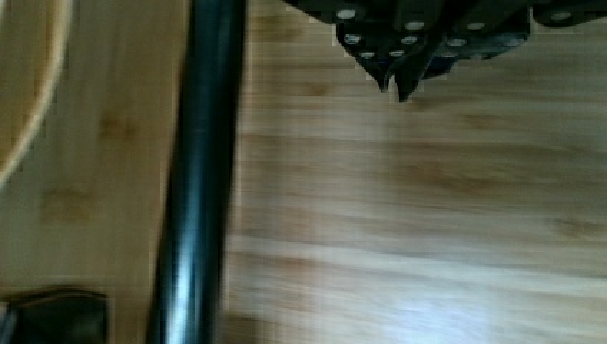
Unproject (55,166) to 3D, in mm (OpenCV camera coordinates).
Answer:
(-90, 0, 156)

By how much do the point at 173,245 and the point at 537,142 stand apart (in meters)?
0.16

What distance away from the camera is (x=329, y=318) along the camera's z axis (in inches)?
7.87

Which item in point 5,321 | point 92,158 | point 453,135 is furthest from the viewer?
point 453,135

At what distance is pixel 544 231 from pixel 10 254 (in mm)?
198

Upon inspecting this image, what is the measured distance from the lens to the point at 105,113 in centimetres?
18.0

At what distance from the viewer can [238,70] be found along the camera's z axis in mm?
161

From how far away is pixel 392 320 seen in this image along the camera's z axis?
194mm

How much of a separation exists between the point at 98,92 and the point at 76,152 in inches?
1.04

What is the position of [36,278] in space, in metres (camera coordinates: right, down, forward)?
(-0.091, 0.037, 0.148)

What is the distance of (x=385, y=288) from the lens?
0.20 meters

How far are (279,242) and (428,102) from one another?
97 millimetres

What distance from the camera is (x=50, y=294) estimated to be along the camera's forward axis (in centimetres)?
15.3

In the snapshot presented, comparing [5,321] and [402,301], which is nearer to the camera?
[5,321]

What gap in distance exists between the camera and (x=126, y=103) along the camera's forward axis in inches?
7.56

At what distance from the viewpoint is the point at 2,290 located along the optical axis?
13.5 centimetres

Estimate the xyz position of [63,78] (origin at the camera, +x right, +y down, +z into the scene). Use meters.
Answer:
(-0.088, -0.032, 0.159)

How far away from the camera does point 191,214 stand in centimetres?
14.6

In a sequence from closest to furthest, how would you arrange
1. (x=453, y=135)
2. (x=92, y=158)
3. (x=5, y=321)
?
(x=5, y=321)
(x=92, y=158)
(x=453, y=135)

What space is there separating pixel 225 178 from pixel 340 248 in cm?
7.7

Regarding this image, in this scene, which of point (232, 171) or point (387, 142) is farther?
point (387, 142)

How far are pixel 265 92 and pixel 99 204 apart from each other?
97 mm
